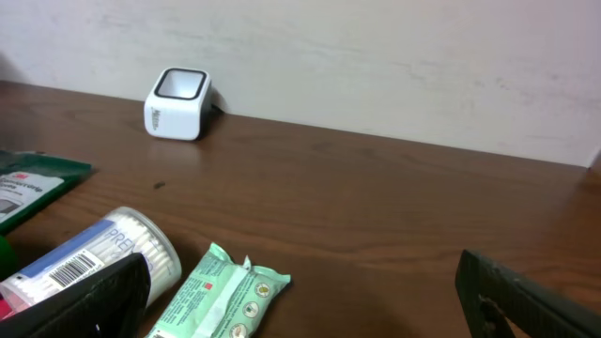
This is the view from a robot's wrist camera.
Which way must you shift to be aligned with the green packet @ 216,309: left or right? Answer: left
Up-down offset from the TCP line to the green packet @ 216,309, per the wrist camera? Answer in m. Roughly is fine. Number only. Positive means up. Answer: -0.12
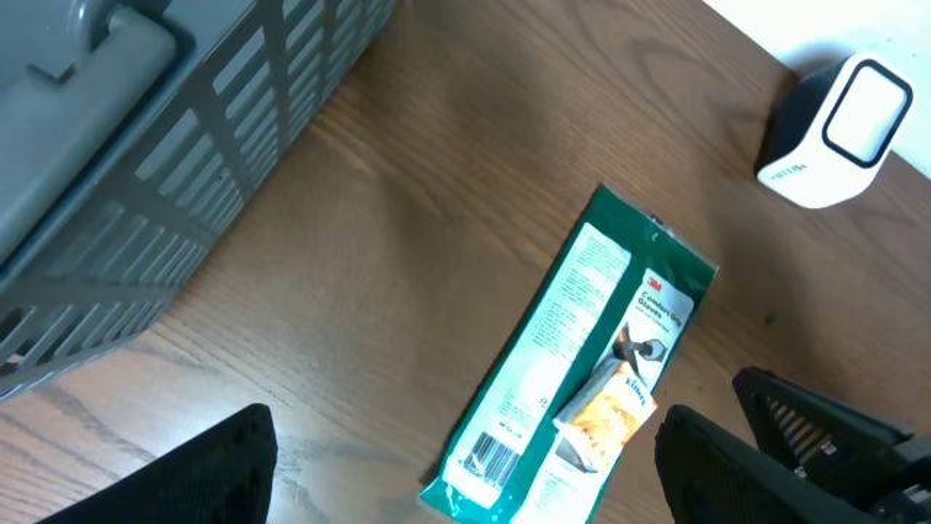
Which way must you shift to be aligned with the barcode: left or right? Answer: right
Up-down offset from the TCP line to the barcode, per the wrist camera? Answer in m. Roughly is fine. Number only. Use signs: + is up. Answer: -0.22
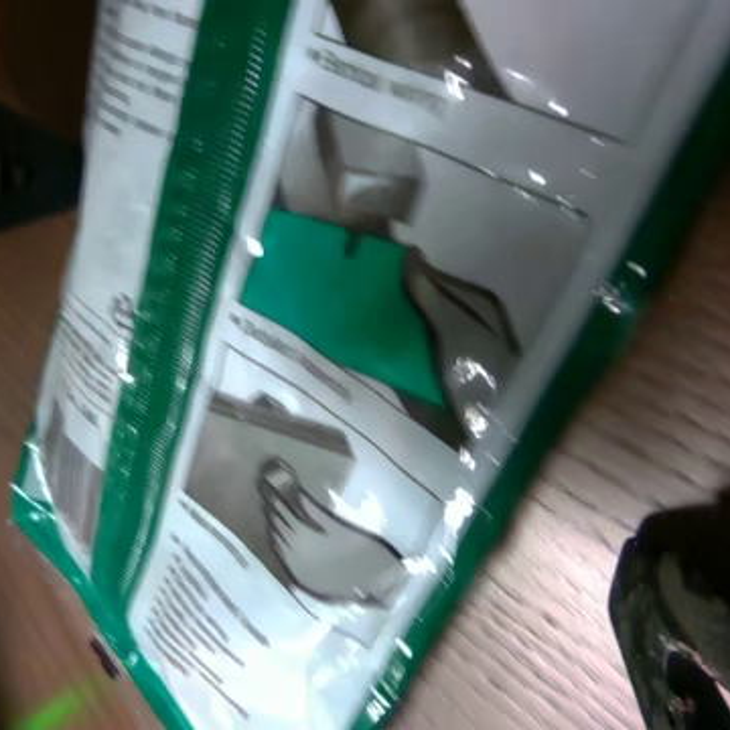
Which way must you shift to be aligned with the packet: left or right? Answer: right
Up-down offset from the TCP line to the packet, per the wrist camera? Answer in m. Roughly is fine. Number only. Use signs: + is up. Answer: 0.06
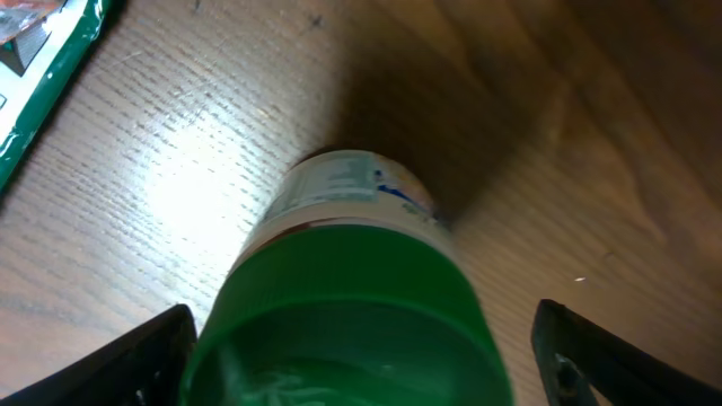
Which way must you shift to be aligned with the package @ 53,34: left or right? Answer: left
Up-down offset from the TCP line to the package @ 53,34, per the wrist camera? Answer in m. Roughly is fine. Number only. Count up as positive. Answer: 0.07
